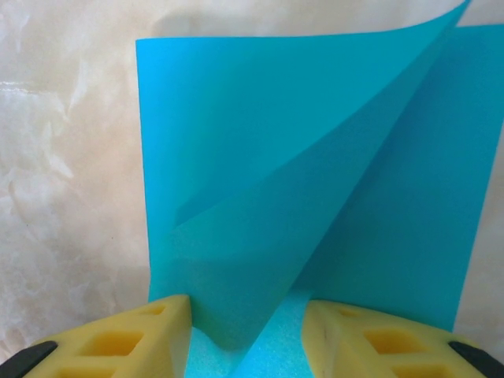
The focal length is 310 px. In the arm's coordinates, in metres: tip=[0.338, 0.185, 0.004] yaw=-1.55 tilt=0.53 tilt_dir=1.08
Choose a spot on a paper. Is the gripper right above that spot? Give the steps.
Paper: at (276, 157)
Where the gripper would land: (254, 309)
Error right in the image ≈ 0.007 m
Error up in the image ≈ 0.046 m
Image right, in the arm's axes = (cos(yaw), sin(yaw)) = (cos(-1.55), sin(-1.55)) = (0.021, -1.000)
Image up, in the arm's axes = (-sin(yaw), cos(yaw)) = (1.000, 0.021)
Move = error right × image right + error up × image up = 0.007 × (0.021, -1.000) + 0.046 × (1.000, 0.021) = (0.046, -0.006) m
Goal = tip + move = (0.338, 0.185) + (0.046, -0.006) = (0.384, 0.179) m
Distance to move = √(0.046² + (-0.006)²) = 0.046 m
Lined up (within 0.02 m)? 0.046 ≥ 0.02, so no
